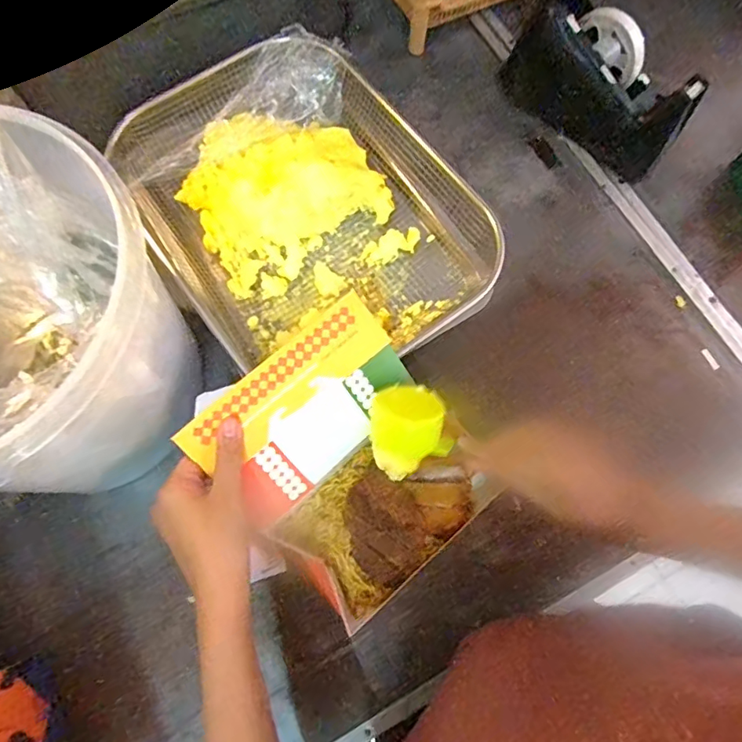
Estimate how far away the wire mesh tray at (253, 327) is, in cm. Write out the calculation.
Opposite edges: (206, 69), (408, 354)
Physical span ≈ 34.6 cm
Span in pixels = √((408 - 206)² + (354 - 69)²) = 349 px
Focal length ≈ 540 px
Distance from the camera = focal length × physical span / span in pixels = 540 × 34.6 / 349 = 53.5 cm
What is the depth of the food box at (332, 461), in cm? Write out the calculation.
Opposite edges: (202, 395), (366, 622)
Physical span ≈ 22.7 cm
Span in pixels = √((366 - 202)² + (622 - 395)²) = 280 px
Distance from the camera = focal length × physical span / span in pixels = 540 × 22.7 / 280 = 43.8 cm
